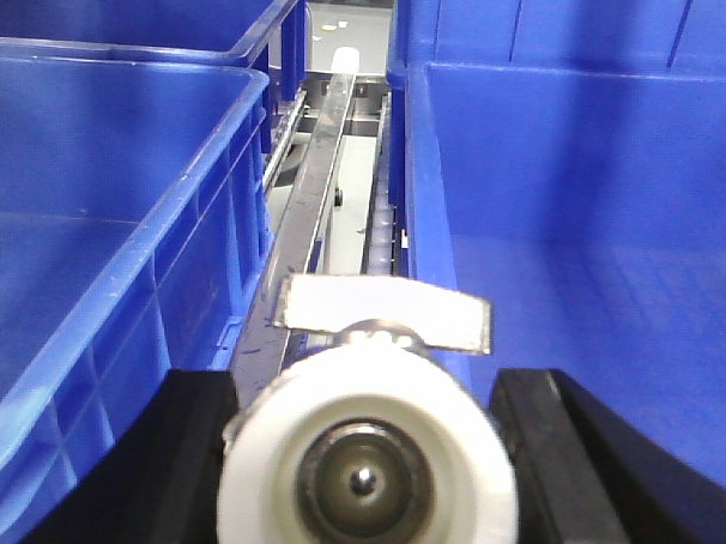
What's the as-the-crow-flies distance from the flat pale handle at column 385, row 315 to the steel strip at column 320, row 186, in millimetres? Just about 520 millimetres.
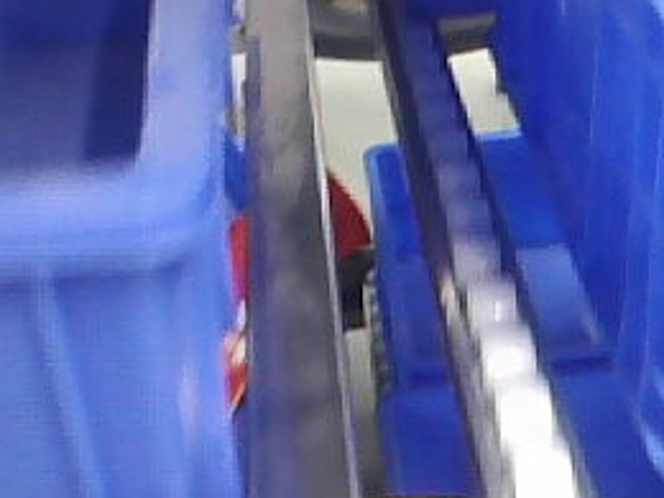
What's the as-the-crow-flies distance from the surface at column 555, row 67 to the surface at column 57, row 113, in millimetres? Just about 268 millimetres.
